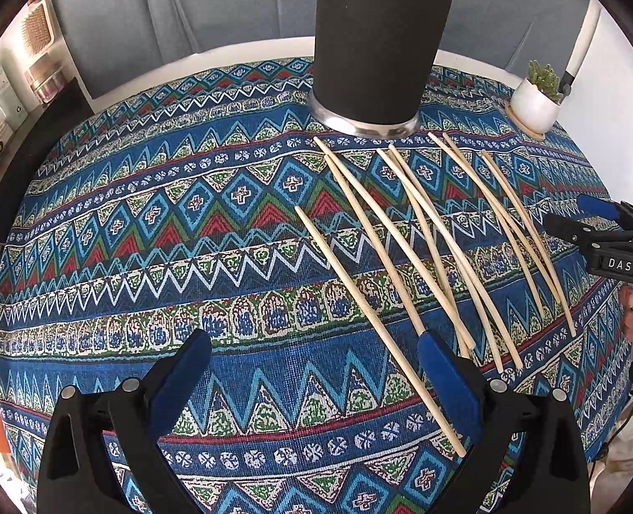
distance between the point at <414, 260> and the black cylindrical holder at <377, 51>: 0.15 m
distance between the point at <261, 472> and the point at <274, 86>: 0.34 m
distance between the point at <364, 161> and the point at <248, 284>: 0.13 m
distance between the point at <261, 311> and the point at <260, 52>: 0.43 m
